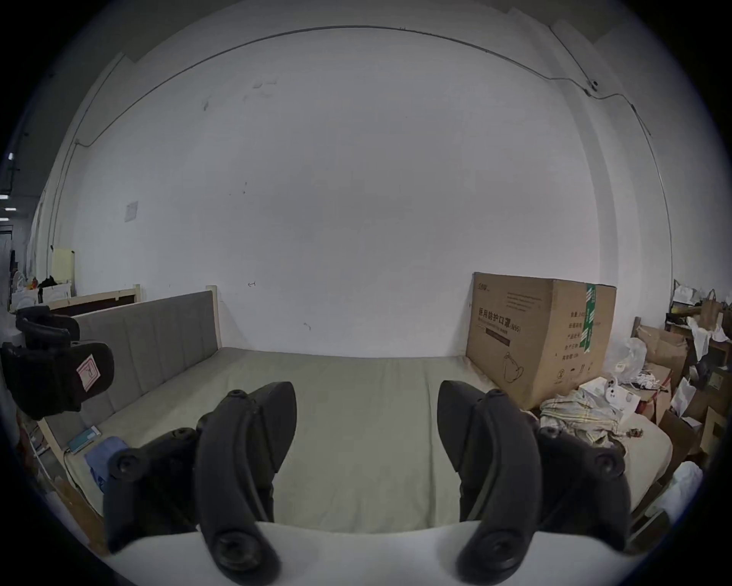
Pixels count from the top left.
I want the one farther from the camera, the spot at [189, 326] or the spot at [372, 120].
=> In this photo, of the spot at [189, 326] and the spot at [372, 120], the more distant one is the spot at [372, 120].
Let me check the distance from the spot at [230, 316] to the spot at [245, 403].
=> Straight-line distance, the spot at [230, 316] to the spot at [245, 403]: 51.6 in.
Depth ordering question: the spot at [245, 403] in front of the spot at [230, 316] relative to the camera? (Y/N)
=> Y
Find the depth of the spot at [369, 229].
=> The distance from the camera to the spot at [369, 229] is 43.2 in.
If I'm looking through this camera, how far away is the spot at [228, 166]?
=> From the viewpoint of this photo, the spot at [228, 166] is 40.8 in away.
